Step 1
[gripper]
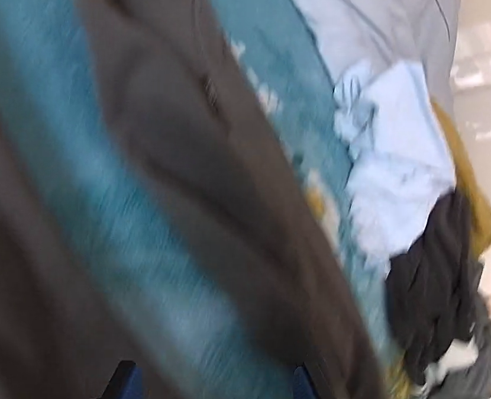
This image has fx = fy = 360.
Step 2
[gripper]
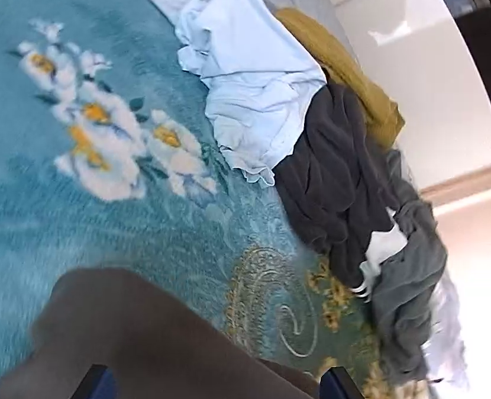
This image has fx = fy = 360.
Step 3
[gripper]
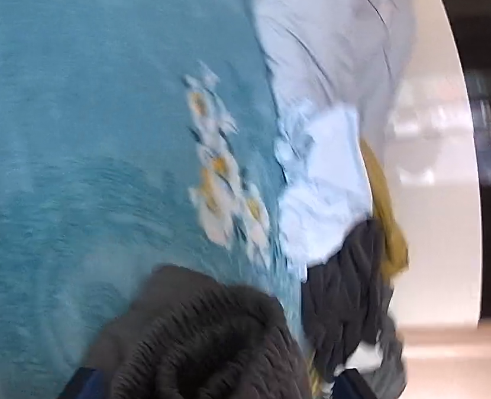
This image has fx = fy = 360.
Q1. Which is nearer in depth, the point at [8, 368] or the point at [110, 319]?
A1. point at [8, 368]

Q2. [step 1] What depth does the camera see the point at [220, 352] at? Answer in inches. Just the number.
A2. 7.6

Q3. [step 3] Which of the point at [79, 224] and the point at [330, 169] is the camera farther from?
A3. point at [330, 169]

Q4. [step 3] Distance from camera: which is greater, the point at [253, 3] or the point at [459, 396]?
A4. point at [459, 396]

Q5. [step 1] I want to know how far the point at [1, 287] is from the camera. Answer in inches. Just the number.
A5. 4.4

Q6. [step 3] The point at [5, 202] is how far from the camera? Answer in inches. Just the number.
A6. 5.8

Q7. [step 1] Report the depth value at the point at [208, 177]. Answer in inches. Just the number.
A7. 7.4

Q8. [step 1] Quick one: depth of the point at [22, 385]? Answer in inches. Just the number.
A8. 4.1

